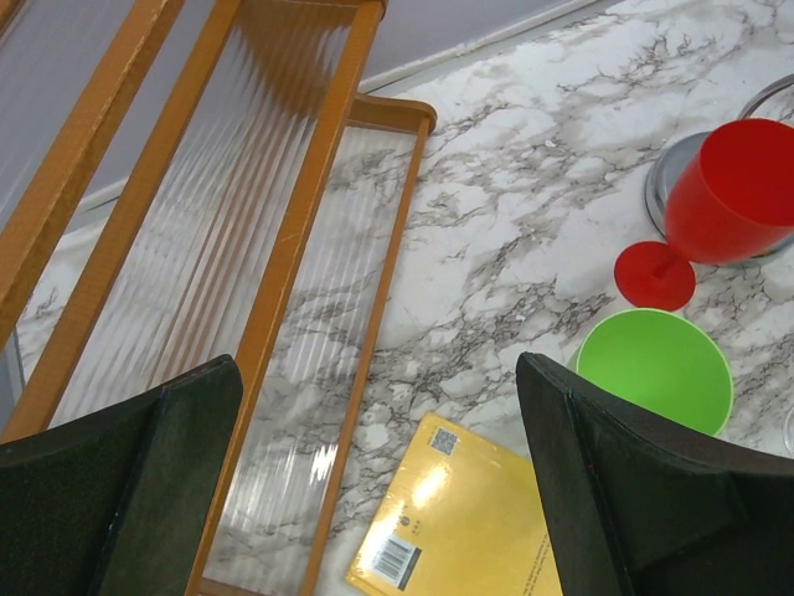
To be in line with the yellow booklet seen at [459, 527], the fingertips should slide 5.3 centimeters right.
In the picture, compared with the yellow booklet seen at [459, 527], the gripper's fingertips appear higher.
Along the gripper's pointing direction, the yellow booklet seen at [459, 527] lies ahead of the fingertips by 2.9 centimeters.
